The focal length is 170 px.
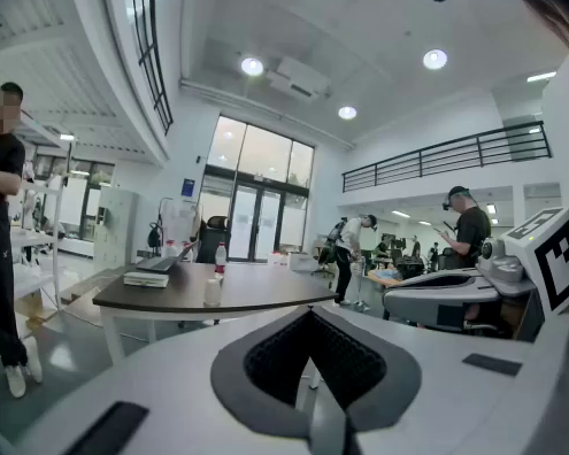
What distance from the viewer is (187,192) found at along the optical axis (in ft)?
13.765

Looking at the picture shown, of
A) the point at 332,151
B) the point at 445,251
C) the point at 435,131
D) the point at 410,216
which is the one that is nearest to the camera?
the point at 445,251

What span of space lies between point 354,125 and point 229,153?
4.374 m

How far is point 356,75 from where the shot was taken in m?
3.412

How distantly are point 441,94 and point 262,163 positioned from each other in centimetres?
561.1

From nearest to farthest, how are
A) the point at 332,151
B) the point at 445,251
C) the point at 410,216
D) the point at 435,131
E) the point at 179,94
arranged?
the point at 445,251 < the point at 435,131 < the point at 179,94 < the point at 410,216 < the point at 332,151

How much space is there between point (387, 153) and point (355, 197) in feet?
5.761

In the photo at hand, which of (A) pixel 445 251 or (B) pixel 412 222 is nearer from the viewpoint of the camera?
(A) pixel 445 251

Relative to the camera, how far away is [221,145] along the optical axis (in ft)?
15.733

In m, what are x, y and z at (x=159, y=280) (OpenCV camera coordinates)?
(-0.610, 0.259, 0.748)

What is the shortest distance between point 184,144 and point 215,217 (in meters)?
3.386

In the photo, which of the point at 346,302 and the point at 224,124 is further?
the point at 224,124

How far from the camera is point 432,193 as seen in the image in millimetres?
3105

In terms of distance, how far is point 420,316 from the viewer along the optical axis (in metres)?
0.111

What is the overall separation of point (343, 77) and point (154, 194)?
5.795 metres

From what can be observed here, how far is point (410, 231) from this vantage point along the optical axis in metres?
5.298

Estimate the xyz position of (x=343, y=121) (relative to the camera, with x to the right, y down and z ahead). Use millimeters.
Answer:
(1986, -3767, 5256)

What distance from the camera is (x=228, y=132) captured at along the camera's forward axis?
486.4 cm

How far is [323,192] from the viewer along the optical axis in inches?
231.52

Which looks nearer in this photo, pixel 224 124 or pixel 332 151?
pixel 224 124

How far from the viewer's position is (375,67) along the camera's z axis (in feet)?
9.734

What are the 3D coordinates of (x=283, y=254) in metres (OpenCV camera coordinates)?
(-0.040, 0.785, 5.009)

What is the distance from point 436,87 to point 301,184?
498.3 cm
